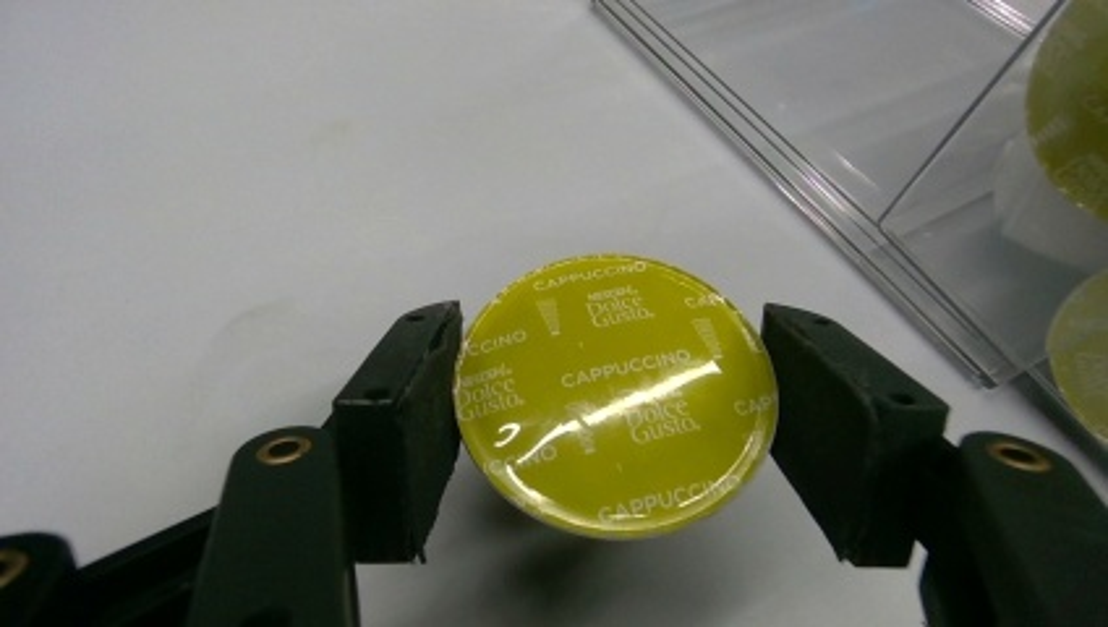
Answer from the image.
I need the width of the yellow-lidded Dolce Gusto cappuccino capsule located at (618, 385).
(a) 106 mm
(b) 51 mm
(b) 51 mm
